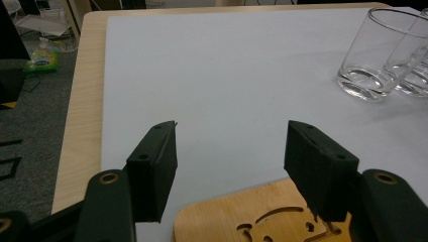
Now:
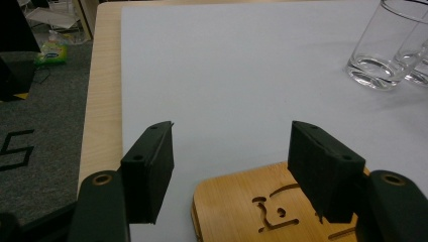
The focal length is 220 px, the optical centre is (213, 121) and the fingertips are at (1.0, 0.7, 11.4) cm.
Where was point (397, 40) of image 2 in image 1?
[385, 51]
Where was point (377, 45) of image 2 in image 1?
[366, 56]
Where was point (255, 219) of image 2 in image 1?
out of view
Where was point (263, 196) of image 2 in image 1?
[249, 222]
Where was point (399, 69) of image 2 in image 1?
[388, 79]
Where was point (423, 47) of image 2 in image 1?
[412, 58]
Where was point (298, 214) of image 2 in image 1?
out of view
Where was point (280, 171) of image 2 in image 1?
[267, 194]
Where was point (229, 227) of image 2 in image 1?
out of view
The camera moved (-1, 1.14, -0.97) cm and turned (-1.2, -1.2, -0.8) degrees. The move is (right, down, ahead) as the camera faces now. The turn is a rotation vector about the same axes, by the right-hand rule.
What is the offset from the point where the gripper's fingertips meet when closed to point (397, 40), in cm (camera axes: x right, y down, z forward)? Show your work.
In image 1: (385, 51)
Lens distortion: small
Without the rotation = (385, 51) rotated by (1.2, 1.2, 0.8) degrees = (395, 47)
Shift in y = 47 - 40 = 7 px, too small to triangulate
Depth ≈ 23.1 cm
Right of the camera ≈ 19.6 cm
Down from the camera ≈ -8.6 cm
Offset = (right, down, depth) - fingertips = (19.6, -8.6, 23.1) - (1.0, 0.7, 11.4) = (18.6, -9.3, 11.7) cm
Between the fingers? no
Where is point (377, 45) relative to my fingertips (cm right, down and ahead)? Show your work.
In image 1: (366, 56)
Lens distortion: small
Without the rotation = (366, 56) rotated by (1.2, 1.2, 0.8) degrees = (375, 52)
Shift in y = 52 - 45 = 7 px, too small to triangulate
Depth ≈ 24.8 cm
Right of the camera ≈ 18.7 cm
Down from the camera ≈ -8.7 cm
Offset = (right, down, depth) - fingertips = (18.7, -8.7, 24.8) - (1.0, 0.7, 11.4) = (17.7, -9.4, 13.4) cm
Between the fingers? no
